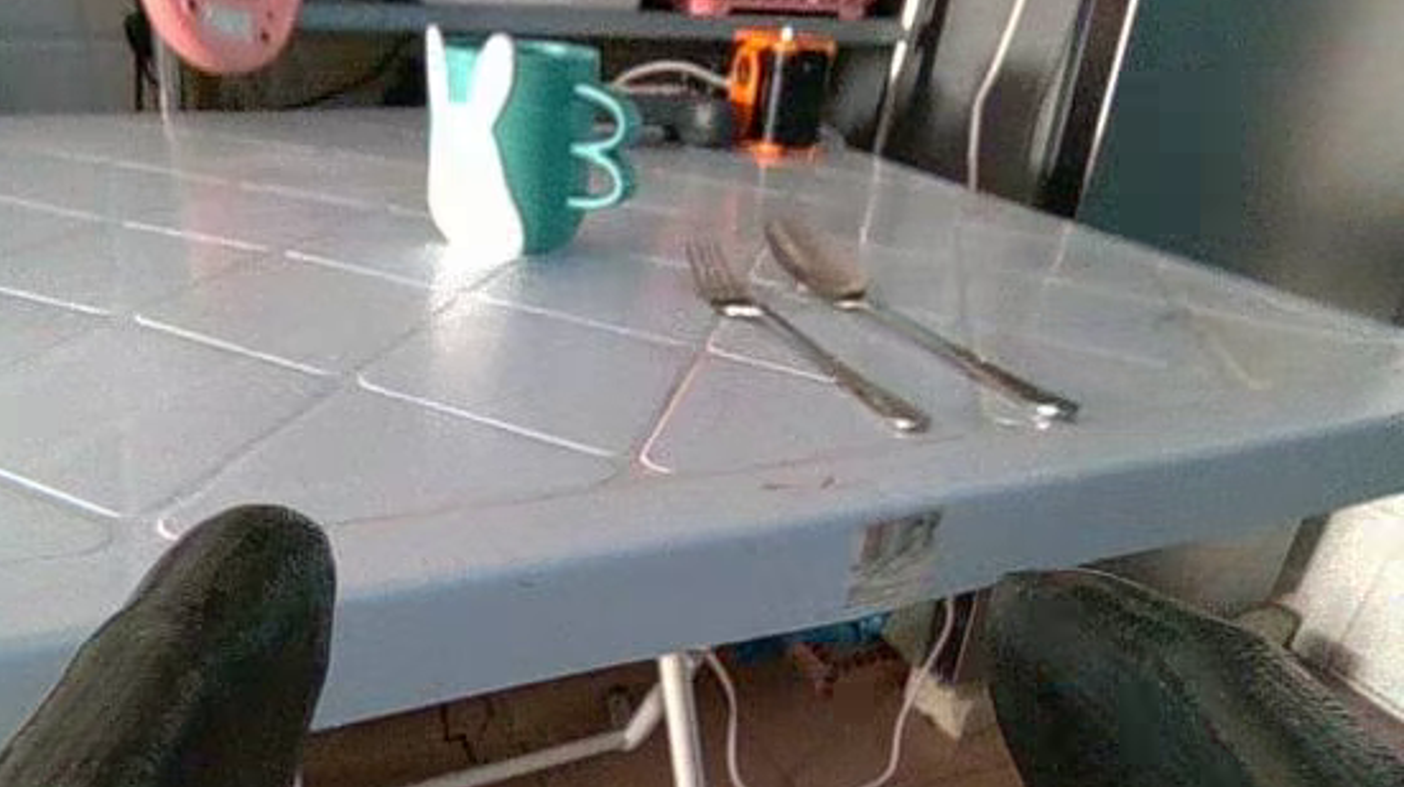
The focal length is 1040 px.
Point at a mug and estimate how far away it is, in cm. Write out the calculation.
Pixel: (523, 164)
Endpoints: (532, 42), (532, 253)
Span in pixels = 253 - 42 = 211 px
Physical span ≈ 9.6 cm
Depth = focal length * physical span / span in pixels = 1040 * 9.6 / 211 = 47.3 cm
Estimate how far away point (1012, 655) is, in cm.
9.7
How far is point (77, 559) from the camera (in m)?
0.256
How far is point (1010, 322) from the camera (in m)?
0.493
